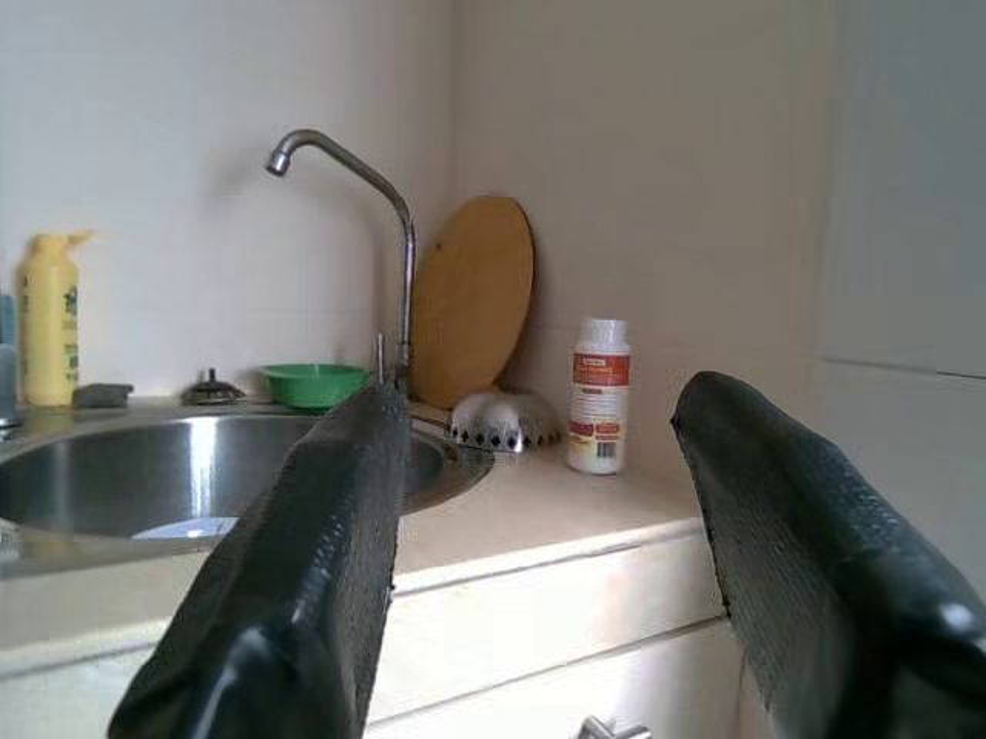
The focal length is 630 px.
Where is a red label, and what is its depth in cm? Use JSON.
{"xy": [601, 368], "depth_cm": 52.3}
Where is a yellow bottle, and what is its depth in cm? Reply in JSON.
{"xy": [50, 319], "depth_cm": 66.5}
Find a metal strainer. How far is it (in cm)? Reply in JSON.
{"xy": [504, 421], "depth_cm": 61.1}
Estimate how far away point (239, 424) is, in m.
0.718
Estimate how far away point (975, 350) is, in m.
0.337
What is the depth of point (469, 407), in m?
0.641
